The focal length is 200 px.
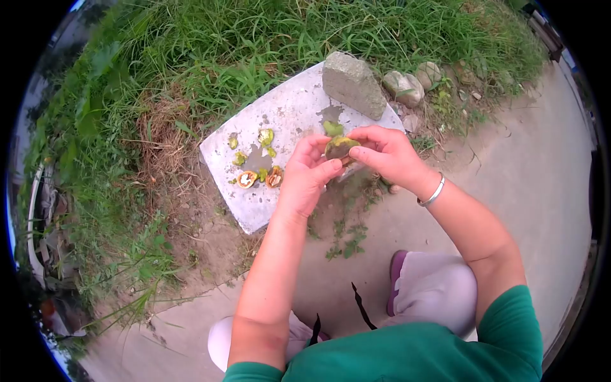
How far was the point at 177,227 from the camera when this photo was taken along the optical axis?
624 mm

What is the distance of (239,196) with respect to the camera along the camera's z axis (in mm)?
403

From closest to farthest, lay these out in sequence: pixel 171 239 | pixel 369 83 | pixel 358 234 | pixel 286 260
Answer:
pixel 286 260 → pixel 369 83 → pixel 358 234 → pixel 171 239

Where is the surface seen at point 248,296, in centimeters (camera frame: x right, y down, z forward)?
(-8.2, 14.7, 24.7)

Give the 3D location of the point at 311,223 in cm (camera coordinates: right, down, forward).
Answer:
(1.7, 8.7, 60.2)

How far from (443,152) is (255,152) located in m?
0.623

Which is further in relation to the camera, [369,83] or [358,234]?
[358,234]

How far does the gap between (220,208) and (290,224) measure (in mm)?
432

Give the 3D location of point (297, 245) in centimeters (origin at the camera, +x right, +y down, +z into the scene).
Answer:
(-1.2, 7.5, 28.1)

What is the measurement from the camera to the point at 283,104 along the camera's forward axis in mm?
398

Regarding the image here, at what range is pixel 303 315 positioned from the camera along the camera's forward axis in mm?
568

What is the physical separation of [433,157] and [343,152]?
518mm

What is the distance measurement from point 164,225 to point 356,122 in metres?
0.731

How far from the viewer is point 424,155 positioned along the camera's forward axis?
1.892 ft

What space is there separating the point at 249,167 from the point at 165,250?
591mm

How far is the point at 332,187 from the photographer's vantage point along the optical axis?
591 millimetres

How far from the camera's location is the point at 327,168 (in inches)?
10.23

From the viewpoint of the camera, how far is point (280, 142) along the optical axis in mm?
395

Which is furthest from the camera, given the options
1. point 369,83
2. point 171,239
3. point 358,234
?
point 171,239

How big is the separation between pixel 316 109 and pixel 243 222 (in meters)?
0.287

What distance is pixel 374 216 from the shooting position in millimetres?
579

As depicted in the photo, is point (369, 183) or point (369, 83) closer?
point (369, 83)

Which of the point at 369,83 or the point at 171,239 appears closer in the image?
the point at 369,83
